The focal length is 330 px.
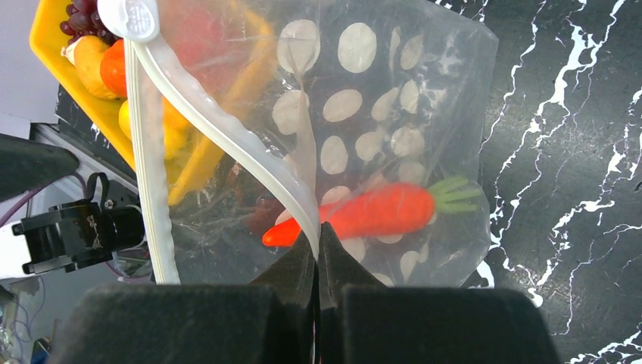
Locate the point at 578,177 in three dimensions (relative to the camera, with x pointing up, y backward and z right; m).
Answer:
(0.007, -0.277, 0.219)

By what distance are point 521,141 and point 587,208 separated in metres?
0.08

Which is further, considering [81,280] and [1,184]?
[81,280]

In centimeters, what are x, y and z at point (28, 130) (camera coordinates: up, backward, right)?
(10.2, -60.5, -54.6)

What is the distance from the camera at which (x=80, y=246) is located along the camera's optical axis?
38.3cm

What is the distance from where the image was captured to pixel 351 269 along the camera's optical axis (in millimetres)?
92

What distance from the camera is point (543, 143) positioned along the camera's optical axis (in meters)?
0.28

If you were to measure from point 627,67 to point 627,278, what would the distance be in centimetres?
17.1

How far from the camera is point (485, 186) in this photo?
0.31 metres

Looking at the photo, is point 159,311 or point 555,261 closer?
point 159,311

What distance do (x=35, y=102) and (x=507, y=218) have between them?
0.77m

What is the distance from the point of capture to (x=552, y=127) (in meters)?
0.28

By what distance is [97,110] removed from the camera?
1.471 ft

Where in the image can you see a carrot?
[379,213]

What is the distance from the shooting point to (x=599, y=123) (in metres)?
0.27

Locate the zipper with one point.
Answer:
(228, 152)

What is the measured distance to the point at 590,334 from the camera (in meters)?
0.28

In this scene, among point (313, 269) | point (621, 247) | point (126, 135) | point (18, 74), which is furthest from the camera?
point (18, 74)

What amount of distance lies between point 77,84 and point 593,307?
665 mm
